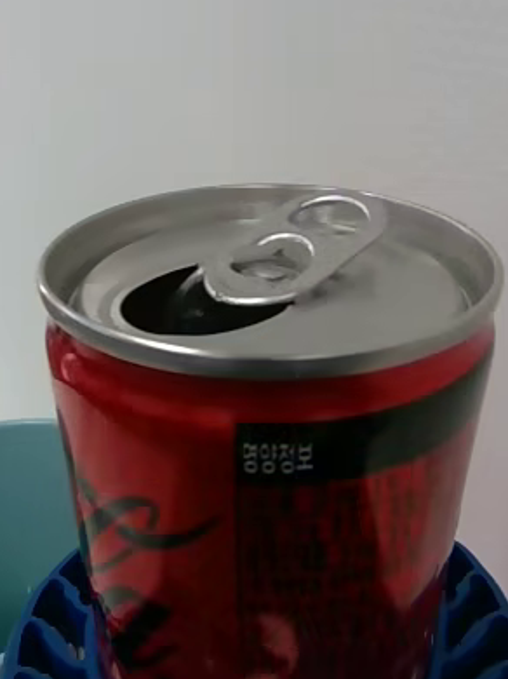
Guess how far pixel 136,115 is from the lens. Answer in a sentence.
The camera is separated from pixel 136,115 by 30.4 cm.
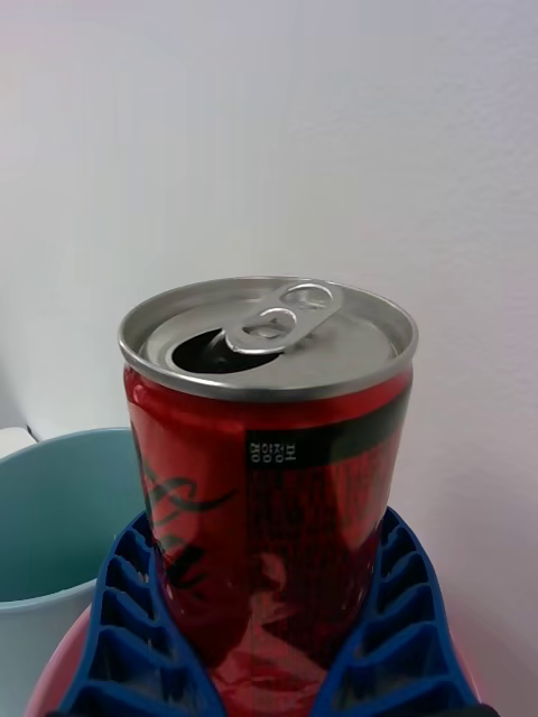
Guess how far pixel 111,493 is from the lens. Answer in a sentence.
The camera is separated from pixel 111,493 by 35.8 cm.
